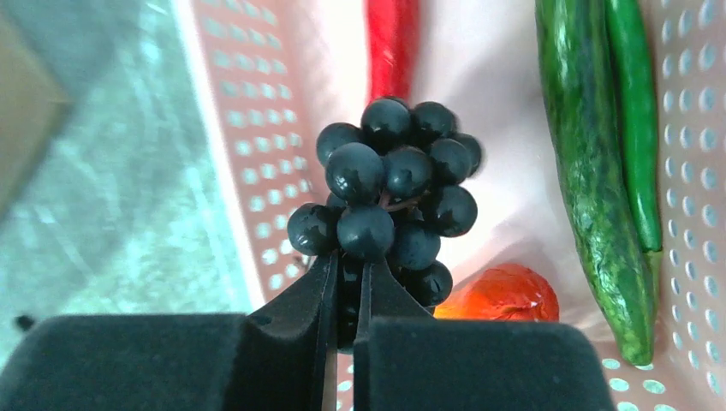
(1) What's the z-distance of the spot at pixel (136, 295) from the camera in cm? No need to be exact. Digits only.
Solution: 36
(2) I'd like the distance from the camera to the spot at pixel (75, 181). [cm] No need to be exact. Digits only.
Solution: 35
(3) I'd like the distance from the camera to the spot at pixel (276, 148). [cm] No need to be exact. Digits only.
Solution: 21
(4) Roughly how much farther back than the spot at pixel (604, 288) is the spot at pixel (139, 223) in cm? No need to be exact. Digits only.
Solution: 15
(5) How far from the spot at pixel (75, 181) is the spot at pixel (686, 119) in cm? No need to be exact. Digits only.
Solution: 46
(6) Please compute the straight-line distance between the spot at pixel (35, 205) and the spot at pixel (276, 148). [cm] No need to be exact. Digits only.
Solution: 34
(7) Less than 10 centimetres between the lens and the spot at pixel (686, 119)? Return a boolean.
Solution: false
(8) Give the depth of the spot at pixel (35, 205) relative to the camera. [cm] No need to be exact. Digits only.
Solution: 38
